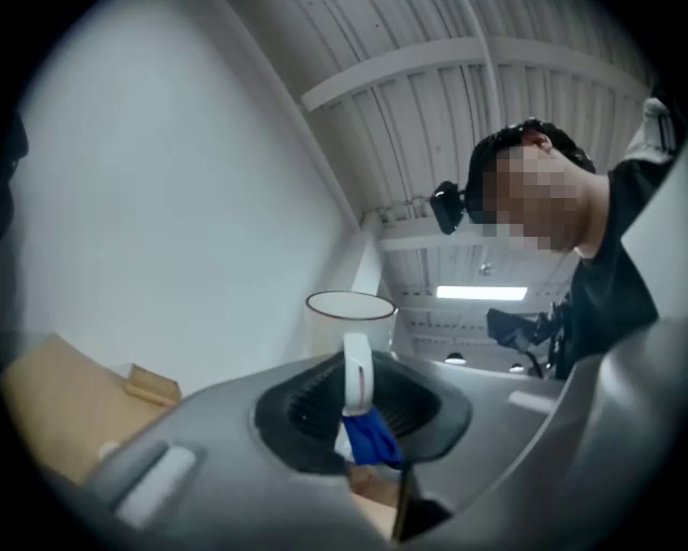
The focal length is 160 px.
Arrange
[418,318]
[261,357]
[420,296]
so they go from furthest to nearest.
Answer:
1. [418,318]
2. [420,296]
3. [261,357]

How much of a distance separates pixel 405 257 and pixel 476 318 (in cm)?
232.3

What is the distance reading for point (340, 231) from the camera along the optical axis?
156.9cm

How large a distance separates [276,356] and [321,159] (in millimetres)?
1528

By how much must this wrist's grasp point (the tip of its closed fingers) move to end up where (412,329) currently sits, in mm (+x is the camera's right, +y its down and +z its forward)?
(1847, 1615, 4293)

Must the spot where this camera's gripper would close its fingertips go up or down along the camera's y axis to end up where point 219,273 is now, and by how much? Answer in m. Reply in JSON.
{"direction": "up", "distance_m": 0.048}

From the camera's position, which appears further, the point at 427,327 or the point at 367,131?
the point at 427,327

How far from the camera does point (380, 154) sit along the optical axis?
134.6cm

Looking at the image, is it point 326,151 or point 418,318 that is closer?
point 326,151

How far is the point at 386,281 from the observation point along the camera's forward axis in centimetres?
259.0

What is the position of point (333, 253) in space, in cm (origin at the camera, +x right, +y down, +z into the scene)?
(-13.8, -18.0, 148.1)

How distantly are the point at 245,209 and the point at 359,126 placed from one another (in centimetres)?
124.9

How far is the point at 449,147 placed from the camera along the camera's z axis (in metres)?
1.098

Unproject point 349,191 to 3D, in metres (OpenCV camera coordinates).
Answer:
(0.012, -0.810, 1.499)

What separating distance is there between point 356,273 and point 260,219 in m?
0.848

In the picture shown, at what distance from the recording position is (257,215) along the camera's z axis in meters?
0.839

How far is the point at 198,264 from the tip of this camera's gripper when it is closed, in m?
0.844

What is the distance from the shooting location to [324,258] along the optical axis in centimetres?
136.0

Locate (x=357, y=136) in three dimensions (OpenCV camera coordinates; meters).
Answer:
(0.081, -1.281, 1.247)

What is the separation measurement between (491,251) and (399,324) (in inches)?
97.86

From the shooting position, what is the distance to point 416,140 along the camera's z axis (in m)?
1.146

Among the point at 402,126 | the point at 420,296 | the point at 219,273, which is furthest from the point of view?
the point at 420,296

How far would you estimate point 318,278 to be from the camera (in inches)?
51.23

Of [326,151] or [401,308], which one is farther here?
[401,308]

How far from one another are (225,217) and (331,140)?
1153mm

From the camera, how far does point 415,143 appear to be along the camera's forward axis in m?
1.174

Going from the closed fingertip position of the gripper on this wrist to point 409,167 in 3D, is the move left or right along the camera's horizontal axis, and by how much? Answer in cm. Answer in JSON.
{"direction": "right", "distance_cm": 58.5}
